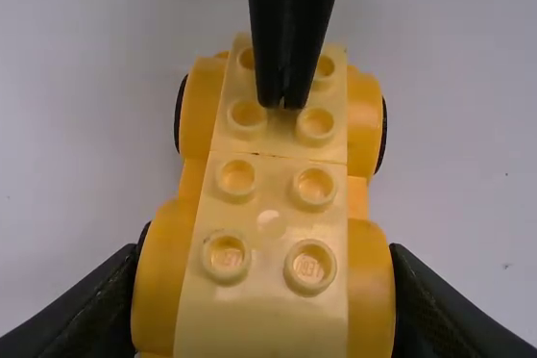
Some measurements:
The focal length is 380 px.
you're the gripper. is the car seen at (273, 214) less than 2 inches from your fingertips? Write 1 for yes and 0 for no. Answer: 1
